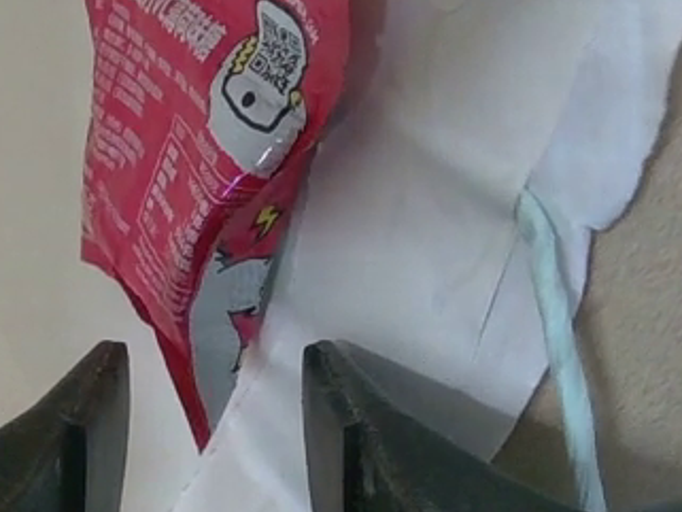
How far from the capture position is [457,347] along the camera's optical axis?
0.128 metres

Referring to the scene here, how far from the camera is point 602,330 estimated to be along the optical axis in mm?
111

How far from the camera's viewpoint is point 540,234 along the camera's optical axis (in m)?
0.111

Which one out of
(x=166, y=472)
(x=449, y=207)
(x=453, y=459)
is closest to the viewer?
(x=453, y=459)

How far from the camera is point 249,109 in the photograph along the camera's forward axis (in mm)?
117

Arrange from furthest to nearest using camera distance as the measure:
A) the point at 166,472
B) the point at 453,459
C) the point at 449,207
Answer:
the point at 166,472 > the point at 449,207 > the point at 453,459

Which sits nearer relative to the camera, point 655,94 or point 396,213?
point 655,94

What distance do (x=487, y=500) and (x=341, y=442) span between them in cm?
2.5

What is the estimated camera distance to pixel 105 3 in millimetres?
131

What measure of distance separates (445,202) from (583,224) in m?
0.022

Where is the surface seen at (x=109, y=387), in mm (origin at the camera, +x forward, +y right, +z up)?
(122, -35, -20)

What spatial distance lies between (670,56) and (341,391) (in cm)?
5.8

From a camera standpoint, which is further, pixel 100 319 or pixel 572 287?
pixel 100 319

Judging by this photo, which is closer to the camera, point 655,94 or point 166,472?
point 655,94

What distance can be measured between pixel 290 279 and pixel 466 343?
4.1cm

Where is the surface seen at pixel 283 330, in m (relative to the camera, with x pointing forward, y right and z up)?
(0.160, -0.011, -0.014)

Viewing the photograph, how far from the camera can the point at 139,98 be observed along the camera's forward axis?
0.131 metres

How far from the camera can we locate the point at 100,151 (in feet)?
0.462

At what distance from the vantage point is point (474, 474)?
0.298ft

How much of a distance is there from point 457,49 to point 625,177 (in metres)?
0.028

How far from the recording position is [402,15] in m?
0.121

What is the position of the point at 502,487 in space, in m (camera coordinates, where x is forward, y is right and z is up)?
(0.087, 0.016, -0.024)
